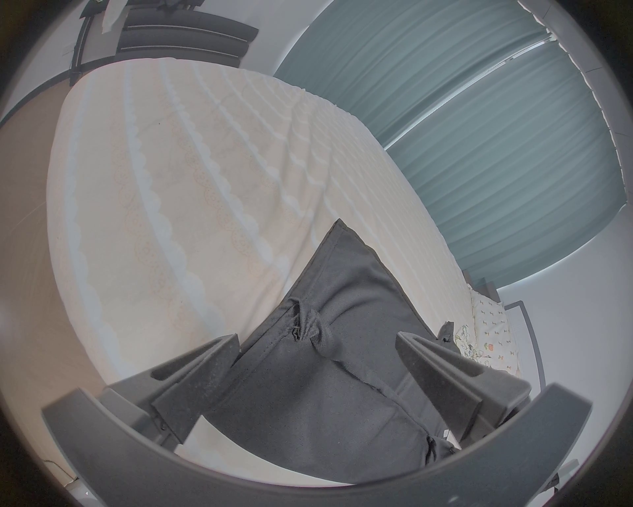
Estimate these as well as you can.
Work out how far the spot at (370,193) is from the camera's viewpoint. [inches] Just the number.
16.6
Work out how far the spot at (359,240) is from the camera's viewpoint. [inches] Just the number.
10.5
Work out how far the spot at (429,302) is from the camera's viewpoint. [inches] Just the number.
15.6
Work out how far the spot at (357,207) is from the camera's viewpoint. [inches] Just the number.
13.2
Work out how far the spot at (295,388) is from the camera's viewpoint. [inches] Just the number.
4.7
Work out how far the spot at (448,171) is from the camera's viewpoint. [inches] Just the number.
43.6
